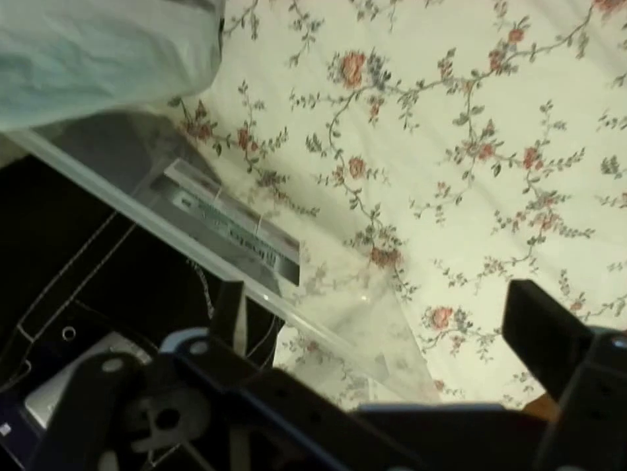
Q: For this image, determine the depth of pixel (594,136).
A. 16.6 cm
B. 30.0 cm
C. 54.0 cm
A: C
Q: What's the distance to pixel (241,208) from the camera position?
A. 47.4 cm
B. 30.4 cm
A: A
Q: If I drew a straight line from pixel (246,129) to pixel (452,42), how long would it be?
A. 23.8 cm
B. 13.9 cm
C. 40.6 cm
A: A
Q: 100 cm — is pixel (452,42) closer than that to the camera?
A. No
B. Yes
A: B
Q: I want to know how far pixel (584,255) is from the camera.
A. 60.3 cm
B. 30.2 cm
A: A
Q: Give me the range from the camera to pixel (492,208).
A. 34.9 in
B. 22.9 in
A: B
